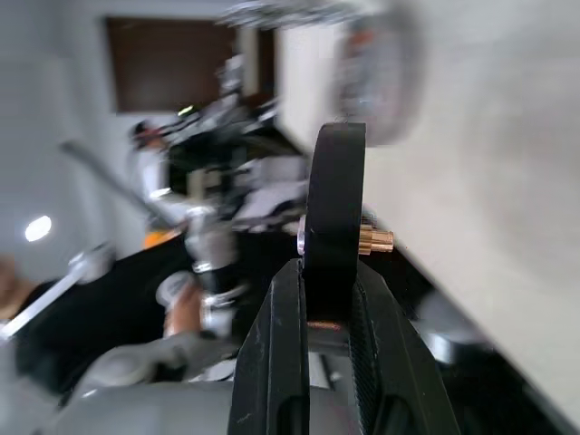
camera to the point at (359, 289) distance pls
Approx. 81 mm.

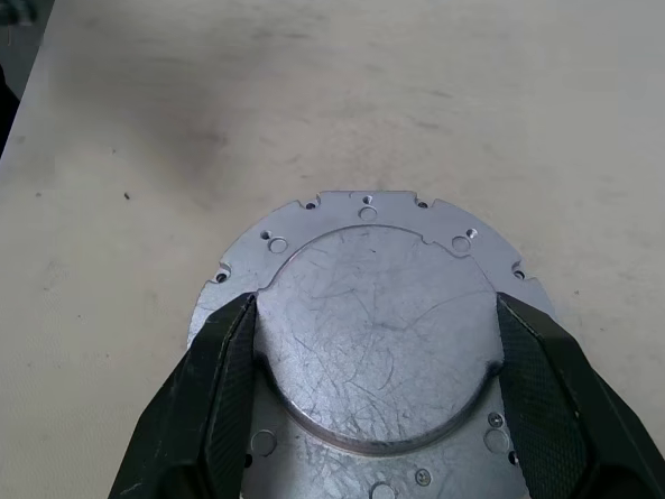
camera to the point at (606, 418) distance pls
Approx. 66 mm.

